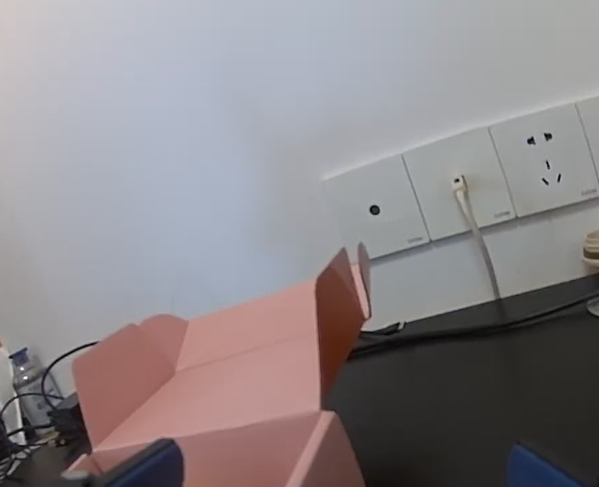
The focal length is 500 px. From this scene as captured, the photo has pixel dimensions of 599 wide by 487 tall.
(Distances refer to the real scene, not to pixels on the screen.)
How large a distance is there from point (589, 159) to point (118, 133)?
0.521 metres

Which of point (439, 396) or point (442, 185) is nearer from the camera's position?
point (439, 396)

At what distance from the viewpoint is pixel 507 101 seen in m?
0.416

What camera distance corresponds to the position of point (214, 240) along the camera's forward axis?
561mm

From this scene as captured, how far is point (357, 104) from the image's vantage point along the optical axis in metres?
0.471

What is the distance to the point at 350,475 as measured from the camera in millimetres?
205

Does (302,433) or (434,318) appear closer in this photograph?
(302,433)

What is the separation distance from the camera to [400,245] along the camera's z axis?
1.562 feet

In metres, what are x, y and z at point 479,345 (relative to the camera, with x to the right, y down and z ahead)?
(0.137, 0.076, 0.358)

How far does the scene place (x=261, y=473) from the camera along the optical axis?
234 mm

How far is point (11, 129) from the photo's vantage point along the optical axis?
26.04 inches

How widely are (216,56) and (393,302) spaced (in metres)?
0.324

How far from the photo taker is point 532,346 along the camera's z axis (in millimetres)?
318

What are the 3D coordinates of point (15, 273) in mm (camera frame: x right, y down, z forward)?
(-460, 31, 716)

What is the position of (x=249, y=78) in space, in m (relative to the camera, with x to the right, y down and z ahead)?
(-0.054, -0.175, 0.508)

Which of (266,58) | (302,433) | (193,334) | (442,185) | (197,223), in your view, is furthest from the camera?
(197,223)

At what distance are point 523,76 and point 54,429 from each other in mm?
706

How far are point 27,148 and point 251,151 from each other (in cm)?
37.7

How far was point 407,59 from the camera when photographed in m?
0.444

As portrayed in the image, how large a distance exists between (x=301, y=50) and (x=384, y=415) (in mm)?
357

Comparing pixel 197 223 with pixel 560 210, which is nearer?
pixel 560 210

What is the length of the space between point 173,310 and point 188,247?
85mm

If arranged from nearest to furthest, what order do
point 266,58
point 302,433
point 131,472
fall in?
point 131,472 < point 302,433 < point 266,58
